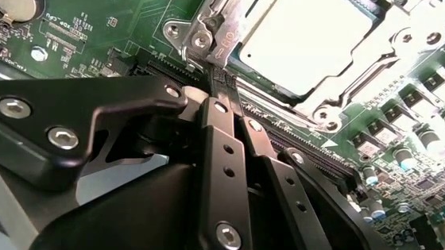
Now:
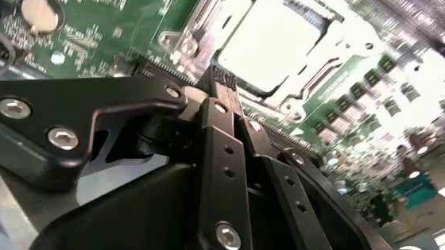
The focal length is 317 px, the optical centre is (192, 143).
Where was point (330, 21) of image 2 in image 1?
[387, 6]
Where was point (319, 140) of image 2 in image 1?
[357, 154]
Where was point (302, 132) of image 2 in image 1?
[336, 144]
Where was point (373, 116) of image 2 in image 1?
[427, 126]
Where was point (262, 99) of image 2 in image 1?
[291, 106]
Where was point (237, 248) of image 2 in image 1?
on the gripper
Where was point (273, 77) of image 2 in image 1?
[308, 79]
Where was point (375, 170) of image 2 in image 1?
[420, 188]
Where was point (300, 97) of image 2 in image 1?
[339, 103]
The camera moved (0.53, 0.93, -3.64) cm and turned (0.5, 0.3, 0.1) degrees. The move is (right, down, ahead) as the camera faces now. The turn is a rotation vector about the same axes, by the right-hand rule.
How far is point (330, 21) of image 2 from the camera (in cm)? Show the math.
Match in image 1: (387, 6)
Lens distortion: small
Corrected for the turn = (387, 6) rotated by (-0.5, -0.3, -0.1) degrees = (384, 9)
Parallax in x = 384 - 330 = 54 px
Pixels from centre = 384 - 192 = 192 px
Depth = (focal length * move right - pixels from centre * move ahead) / parallax = (317 * 0.53 - 192 * (-3.64)) / 54 = (168.01 - (-698.88)) / 54 = 866.89 / 54 = 16.1 cm
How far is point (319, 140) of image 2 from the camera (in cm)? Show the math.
Match in image 1: (357, 154)
Lens distortion: small
Corrected for the turn = (357, 154) rotated by (-0.5, -0.3, -0.1) degrees = (355, 156)
Parallax in x = 355 - 319 = 36 px
Pixels from centre = 355 - 192 = 163 px
Depth = (focal length * move right - pixels from centre * move ahead) / parallax = (317 * 0.53 - 163 * (-3.64)) / 36 = (168.01 - (-593.32)) / 36 = 761.33 / 36 = 21.1 cm
